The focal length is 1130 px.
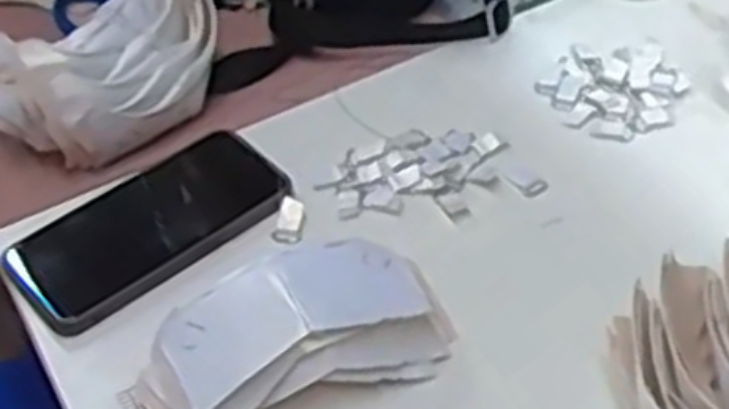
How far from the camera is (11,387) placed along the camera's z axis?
1.315 meters

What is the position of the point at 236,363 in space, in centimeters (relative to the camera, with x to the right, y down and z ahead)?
(-5.9, 7.4, 53.2)

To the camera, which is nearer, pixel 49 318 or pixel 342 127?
pixel 49 318

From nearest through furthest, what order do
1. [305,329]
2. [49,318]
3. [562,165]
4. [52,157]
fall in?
[305,329] < [49,318] < [562,165] < [52,157]

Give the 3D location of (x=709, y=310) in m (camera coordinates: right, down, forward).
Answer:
(0.165, 0.051, 0.538)

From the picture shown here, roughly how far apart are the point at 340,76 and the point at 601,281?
0.241m

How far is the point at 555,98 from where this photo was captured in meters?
0.705

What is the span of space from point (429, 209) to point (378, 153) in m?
0.051

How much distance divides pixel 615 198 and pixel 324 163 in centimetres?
17.1

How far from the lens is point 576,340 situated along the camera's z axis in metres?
0.595

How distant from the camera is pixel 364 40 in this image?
0.789 metres

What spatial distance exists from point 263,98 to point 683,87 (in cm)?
27.8

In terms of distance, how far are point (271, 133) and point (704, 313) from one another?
0.966 ft

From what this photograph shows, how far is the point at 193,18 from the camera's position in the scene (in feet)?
2.451

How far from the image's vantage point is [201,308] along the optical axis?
0.554 m

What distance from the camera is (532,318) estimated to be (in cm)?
60.0

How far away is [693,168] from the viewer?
662 mm

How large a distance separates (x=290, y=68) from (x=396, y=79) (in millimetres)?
97

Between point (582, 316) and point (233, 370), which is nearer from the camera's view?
point (233, 370)

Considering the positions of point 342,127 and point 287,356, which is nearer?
point 287,356

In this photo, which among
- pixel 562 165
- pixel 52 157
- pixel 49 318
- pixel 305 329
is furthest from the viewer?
pixel 52 157

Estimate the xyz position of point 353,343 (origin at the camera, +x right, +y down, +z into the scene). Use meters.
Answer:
(-0.005, 0.067, 0.546)

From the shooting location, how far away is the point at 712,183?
0.656m
